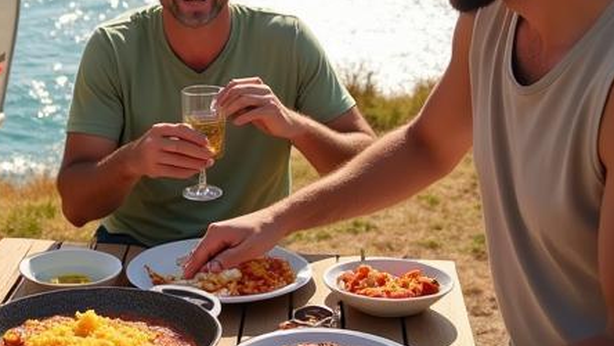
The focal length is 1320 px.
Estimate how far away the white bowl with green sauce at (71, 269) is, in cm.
298.0
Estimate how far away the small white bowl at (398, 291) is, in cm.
275.6
